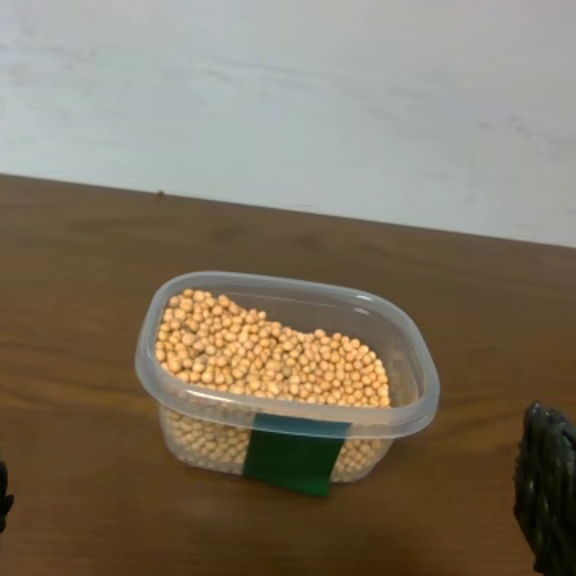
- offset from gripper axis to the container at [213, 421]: left 16 mm; down 87 mm
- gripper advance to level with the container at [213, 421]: 121 mm
